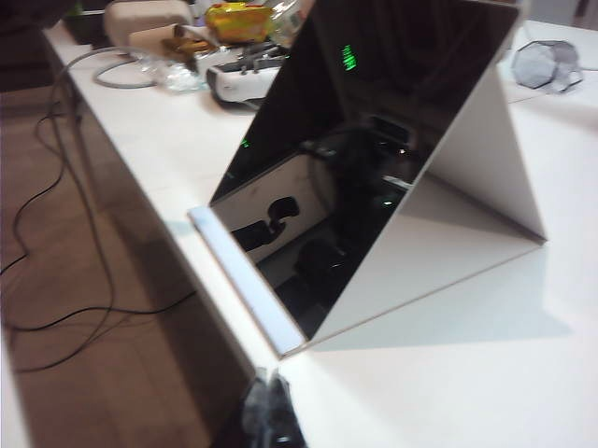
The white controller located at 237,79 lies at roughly 60.8 cm from the camera.
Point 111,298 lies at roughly 140.0 cm from the camera.
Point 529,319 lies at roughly 29.3 cm from the camera.
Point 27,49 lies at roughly 294.5 cm from the camera.
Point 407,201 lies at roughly 42.4 cm from the camera.
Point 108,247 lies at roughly 162.2 cm from the camera.
